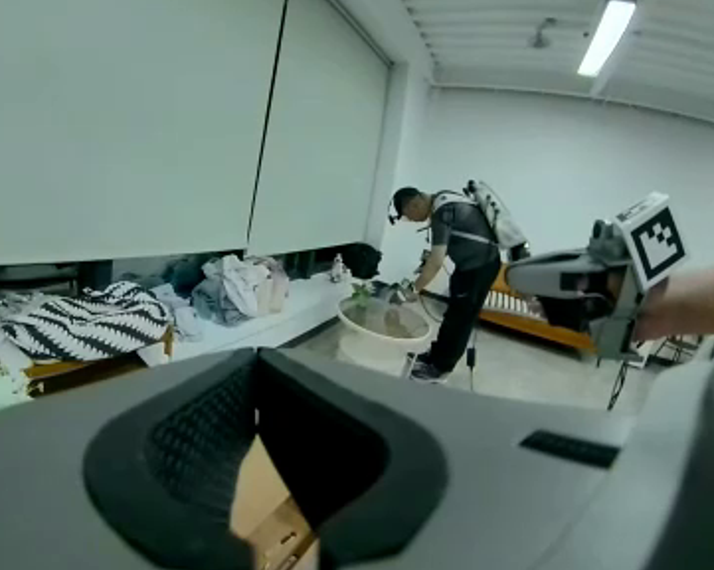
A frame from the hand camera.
### Give the depth of point (149,285) relative to the camera. [m]
1.31 m

### I want to know how far point (260,157) is from the camera. [m]
1.50 m

### the depth at point (329,123)? [m]
2.01 m

### In this photo, does point (264,109) lie less than 0.62 m from the point the shot was taken from? Reply YES or NO.
NO

